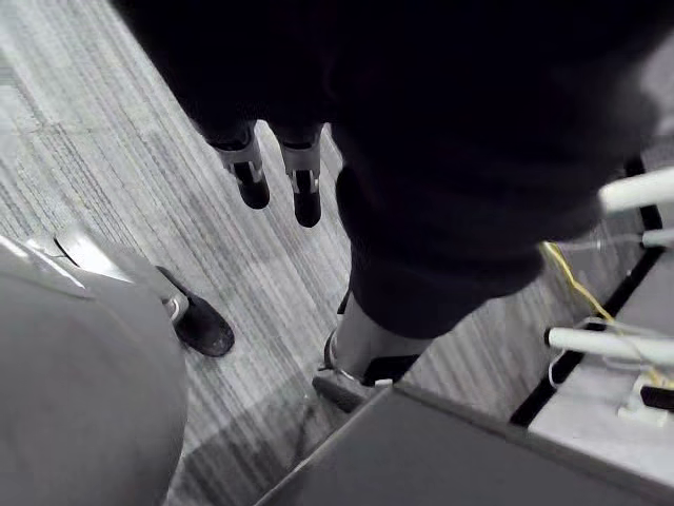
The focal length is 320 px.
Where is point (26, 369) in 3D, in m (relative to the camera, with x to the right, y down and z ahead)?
(-0.103, 0.034, 0.101)

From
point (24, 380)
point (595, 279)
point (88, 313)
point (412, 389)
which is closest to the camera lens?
point (24, 380)

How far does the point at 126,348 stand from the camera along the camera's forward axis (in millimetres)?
155

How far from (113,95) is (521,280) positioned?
2.189 feet

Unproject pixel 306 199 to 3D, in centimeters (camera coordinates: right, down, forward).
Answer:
(-2.7, -4.4, 21.6)

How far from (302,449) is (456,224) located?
637mm

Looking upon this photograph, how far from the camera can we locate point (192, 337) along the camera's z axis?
1.656ft

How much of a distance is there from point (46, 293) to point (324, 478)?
0.293m

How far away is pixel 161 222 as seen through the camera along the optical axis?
526mm

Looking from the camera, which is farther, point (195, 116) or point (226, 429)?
point (226, 429)

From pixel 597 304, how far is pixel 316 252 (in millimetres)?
909

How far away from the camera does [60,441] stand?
0.340ft

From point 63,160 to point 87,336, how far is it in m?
0.508

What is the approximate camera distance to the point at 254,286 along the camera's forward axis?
57.9cm

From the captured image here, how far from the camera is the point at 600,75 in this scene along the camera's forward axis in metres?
0.042

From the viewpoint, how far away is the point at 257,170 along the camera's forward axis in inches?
7.28

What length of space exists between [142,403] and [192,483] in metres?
0.491

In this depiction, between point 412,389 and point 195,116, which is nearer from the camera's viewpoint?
point 195,116

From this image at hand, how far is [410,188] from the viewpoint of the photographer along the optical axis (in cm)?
6.4

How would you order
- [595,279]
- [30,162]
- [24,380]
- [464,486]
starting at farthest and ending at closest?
[595,279], [30,162], [464,486], [24,380]

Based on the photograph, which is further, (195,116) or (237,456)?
(237,456)

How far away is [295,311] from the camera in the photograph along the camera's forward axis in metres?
0.606

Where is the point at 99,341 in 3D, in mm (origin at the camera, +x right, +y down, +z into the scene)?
(-109, 34, 140)
